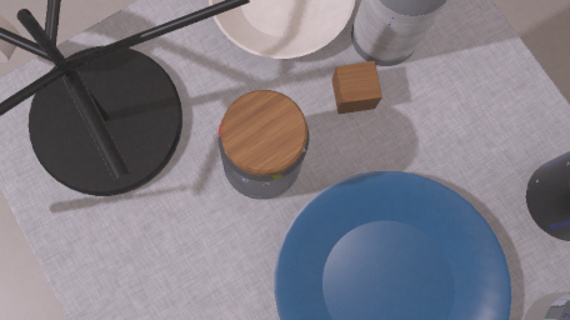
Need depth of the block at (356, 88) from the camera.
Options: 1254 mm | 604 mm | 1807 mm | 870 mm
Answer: 604 mm
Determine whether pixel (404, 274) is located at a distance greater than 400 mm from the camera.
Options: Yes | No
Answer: Yes
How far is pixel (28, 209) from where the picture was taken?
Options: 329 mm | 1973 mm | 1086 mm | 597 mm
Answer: 597 mm
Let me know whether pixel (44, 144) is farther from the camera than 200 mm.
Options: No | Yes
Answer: Yes
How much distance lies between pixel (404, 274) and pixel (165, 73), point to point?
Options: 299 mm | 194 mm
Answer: 299 mm
